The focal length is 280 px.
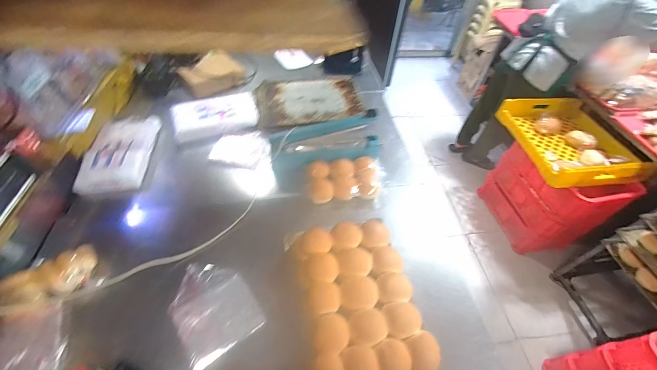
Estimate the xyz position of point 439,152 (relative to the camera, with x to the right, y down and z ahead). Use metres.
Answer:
(0.873, -0.253, 2.212)

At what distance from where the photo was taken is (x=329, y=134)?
1.04m

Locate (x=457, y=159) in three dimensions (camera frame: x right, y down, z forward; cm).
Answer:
(100.5, -19.7, 218.9)

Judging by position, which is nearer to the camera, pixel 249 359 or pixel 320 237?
pixel 249 359

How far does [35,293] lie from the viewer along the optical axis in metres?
0.70

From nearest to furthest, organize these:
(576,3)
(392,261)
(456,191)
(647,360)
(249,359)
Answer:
(249,359), (392,261), (647,360), (576,3), (456,191)

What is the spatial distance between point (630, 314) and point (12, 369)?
2.36 meters

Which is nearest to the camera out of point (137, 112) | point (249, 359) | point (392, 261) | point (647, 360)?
point (249, 359)

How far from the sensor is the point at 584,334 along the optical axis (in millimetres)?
1406

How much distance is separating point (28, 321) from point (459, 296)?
1.09 meters

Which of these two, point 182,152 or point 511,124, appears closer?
point 182,152

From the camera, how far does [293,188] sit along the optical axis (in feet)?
3.48

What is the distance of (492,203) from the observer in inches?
71.88

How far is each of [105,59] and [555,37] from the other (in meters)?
2.09

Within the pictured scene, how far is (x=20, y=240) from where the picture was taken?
752mm

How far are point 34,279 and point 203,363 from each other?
1.588 ft

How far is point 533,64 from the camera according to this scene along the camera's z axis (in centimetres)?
156.0

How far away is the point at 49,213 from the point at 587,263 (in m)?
2.27

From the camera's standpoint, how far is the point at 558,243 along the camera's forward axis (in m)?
1.53

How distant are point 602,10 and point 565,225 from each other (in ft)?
3.43

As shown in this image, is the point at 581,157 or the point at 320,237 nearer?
the point at 320,237

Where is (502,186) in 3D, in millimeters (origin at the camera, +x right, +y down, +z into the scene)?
(1076, 11, 1745)

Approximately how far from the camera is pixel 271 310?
0.73 m
